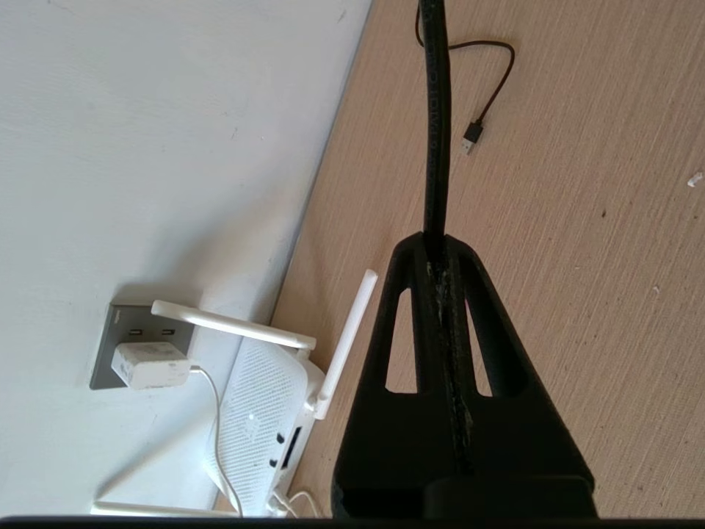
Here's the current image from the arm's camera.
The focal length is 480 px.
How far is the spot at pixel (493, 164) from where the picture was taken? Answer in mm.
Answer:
approx. 413 mm
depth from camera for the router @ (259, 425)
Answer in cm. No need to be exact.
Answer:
approx. 52 cm
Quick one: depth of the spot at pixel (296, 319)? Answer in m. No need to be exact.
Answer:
approx. 0.55 m
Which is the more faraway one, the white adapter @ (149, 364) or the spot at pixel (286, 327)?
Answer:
the spot at pixel (286, 327)
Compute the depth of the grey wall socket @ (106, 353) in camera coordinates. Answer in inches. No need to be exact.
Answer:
approx. 18 in
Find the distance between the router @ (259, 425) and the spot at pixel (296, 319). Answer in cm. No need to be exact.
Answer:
approx. 12 cm
